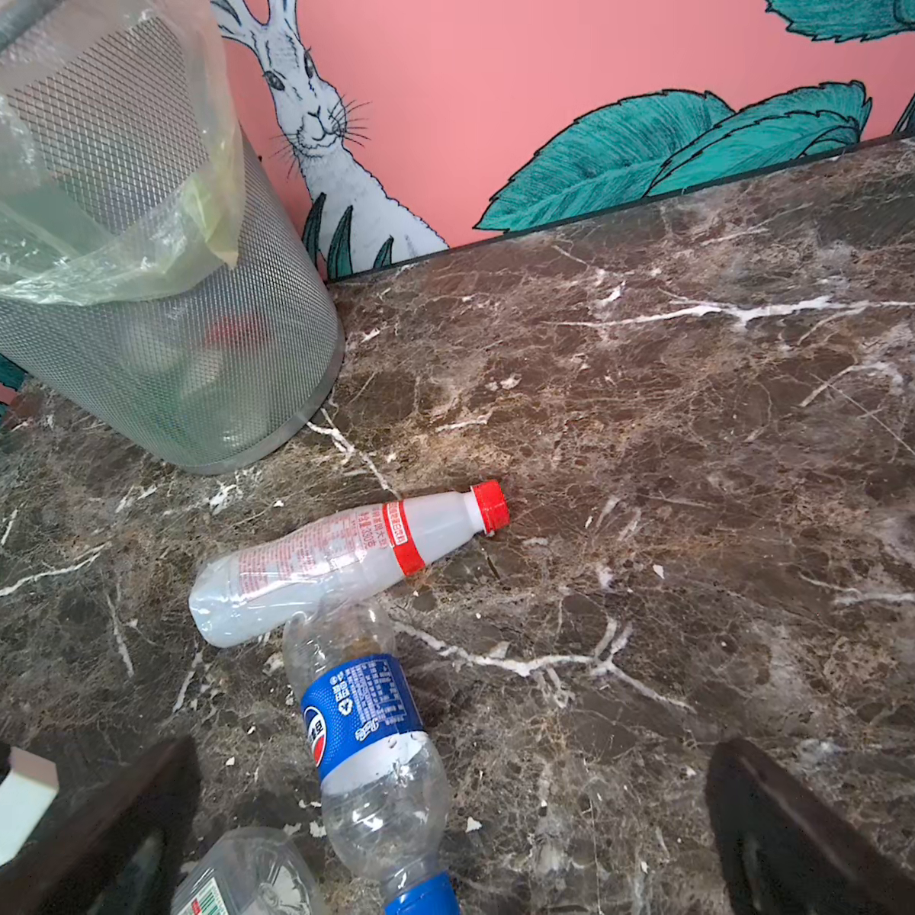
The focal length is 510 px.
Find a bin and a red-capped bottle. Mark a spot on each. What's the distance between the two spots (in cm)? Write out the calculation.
Bin: pixel (166, 341), depth ≈ 34.4 cm
Red-capped bottle: pixel (334, 556), depth ≈ 31.2 cm
Difference in the image plane ≈ 17.7 cm
Depth difference = 34.4 - 31.2 = 3.2 cm
Total distance = sqrt(difference in the image plane^2 + depth difference^2) = sqrt(17.7^2 + 3.2^2) = 18.0 cm
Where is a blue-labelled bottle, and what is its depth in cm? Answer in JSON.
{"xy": [365, 720], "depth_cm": 25.1}
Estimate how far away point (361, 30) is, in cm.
41.4
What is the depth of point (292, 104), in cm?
46.1
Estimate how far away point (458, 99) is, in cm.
44.8
